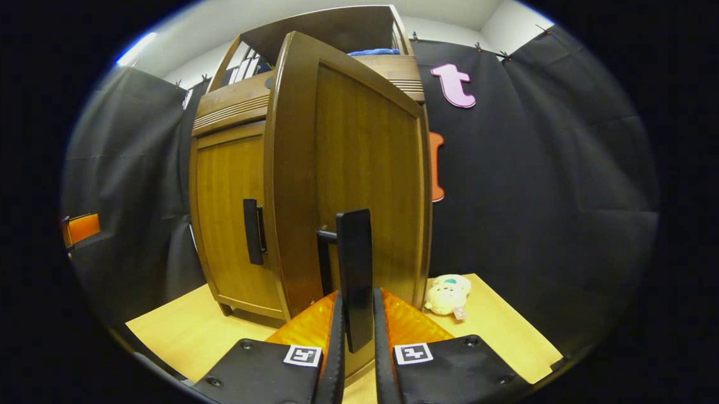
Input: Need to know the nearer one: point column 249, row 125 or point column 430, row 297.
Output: point column 249, row 125
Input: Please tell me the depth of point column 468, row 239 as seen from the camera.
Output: 32.5 inches
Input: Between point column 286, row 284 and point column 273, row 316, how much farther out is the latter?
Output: 11.8 inches
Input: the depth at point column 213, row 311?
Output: 19.2 inches
